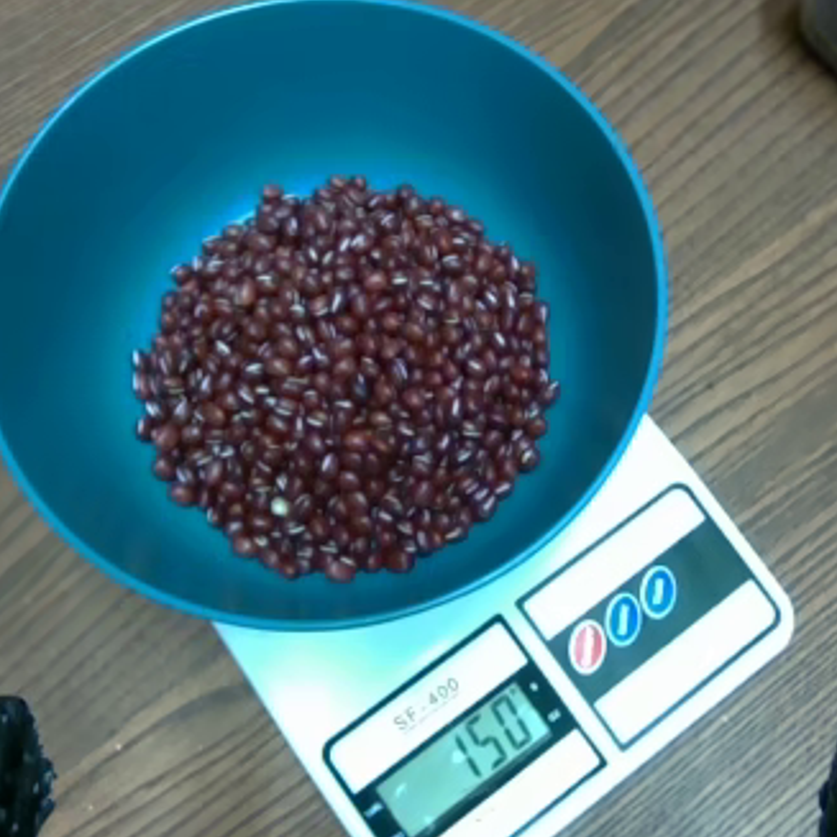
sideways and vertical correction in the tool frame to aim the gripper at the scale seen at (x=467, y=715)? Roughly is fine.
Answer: The sideways and vertical offset from the gripper's axis to the scale seen at (x=467, y=715) is 6 mm right and 112 mm down.
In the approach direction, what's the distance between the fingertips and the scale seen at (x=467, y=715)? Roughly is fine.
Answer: That'd be 122 mm.
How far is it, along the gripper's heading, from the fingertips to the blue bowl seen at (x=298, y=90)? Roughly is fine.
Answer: 196 mm in the pointing direction.
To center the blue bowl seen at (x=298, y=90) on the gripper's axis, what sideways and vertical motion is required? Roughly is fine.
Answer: To center the blue bowl seen at (x=298, y=90) on the tool axis, the gripper moves 45 mm left and 60 mm up.
